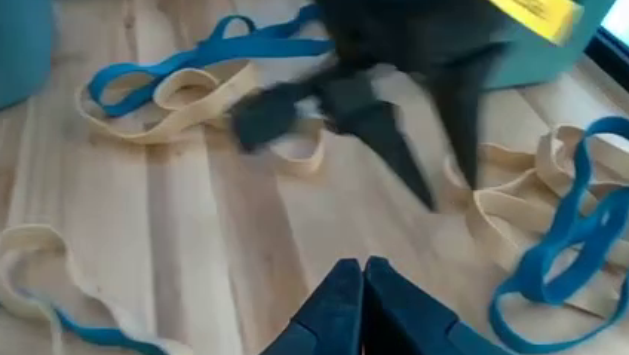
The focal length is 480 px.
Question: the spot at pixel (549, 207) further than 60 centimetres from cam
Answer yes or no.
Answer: No

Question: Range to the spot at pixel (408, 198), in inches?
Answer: 13.0 inches

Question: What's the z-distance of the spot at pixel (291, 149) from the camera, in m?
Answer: 0.358 metres

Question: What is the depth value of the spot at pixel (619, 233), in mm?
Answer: 293 millimetres

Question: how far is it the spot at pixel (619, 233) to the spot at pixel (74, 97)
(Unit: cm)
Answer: 40.9 centimetres

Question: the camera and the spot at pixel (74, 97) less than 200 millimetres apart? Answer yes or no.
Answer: No

